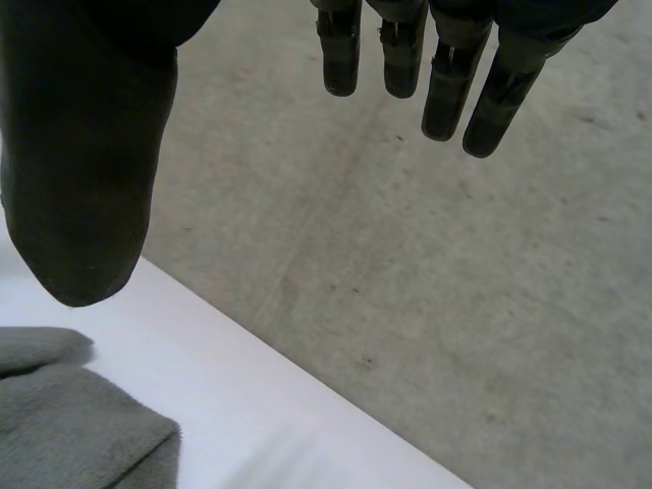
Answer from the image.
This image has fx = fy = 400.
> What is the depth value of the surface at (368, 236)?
675 millimeters
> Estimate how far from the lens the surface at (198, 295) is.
768 millimeters
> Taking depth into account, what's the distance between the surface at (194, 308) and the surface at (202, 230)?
152 millimeters
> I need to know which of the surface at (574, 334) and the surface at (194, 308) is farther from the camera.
the surface at (194, 308)
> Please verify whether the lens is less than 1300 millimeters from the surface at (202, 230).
yes
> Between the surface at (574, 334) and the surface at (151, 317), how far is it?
633 millimeters
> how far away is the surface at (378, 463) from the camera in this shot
557 millimeters
